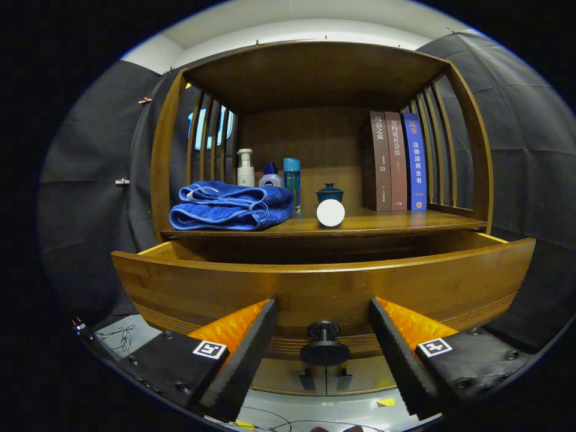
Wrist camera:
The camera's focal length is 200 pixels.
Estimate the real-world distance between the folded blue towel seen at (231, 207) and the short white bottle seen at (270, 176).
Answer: 22.9 cm
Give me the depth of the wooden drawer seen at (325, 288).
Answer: 13.6 cm
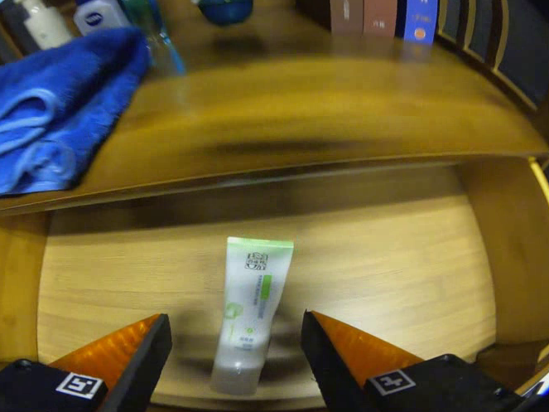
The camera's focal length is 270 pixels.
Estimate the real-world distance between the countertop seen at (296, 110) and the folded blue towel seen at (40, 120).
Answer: 15.2 cm
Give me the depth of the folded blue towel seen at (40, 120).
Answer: 10.4 cm
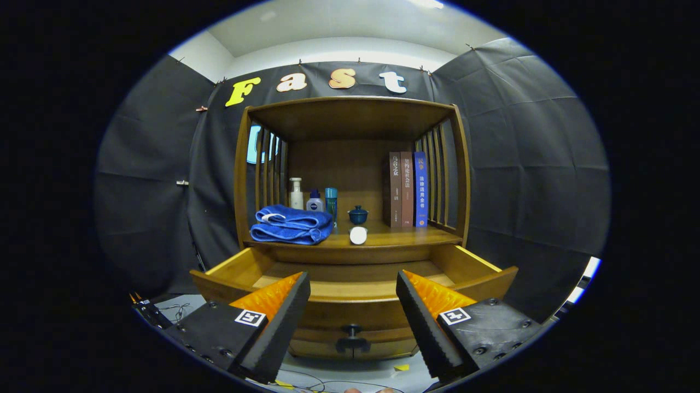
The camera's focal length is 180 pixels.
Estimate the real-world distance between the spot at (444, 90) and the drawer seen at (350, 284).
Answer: 144.3 cm
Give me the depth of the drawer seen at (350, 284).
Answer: 39.4 cm
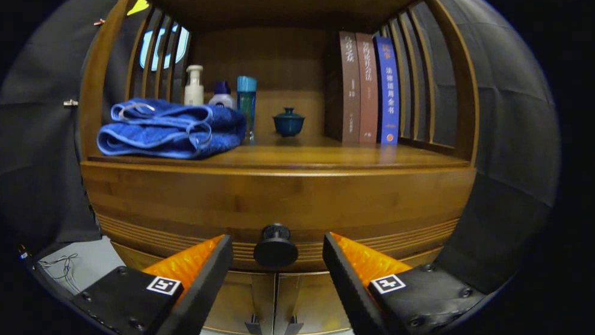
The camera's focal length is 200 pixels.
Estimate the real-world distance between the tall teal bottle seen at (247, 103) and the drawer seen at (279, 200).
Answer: 27.0 cm
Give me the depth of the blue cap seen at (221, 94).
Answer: 37.0 cm
